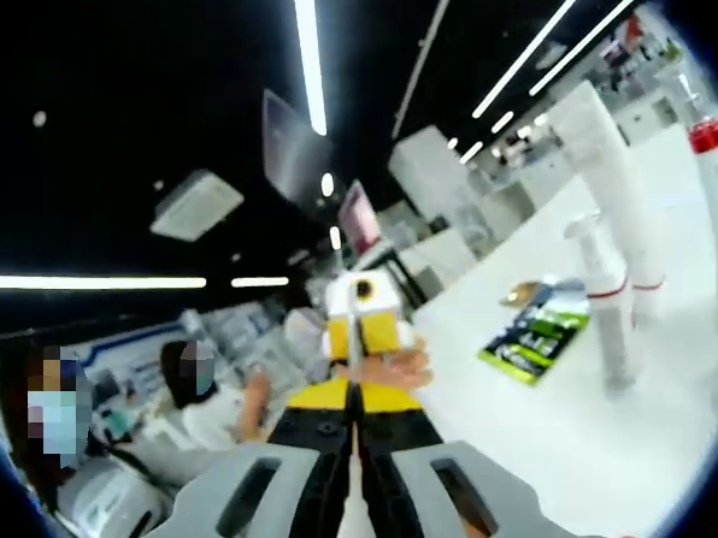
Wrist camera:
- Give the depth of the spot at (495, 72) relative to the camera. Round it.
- 3.1 m
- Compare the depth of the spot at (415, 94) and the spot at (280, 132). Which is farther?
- The spot at (415, 94)
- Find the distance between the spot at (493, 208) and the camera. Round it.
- 3.1 m
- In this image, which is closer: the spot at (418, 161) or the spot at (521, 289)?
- The spot at (521, 289)
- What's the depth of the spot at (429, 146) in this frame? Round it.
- 4.2 m
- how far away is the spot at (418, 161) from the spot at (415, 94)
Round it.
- 1.3 m
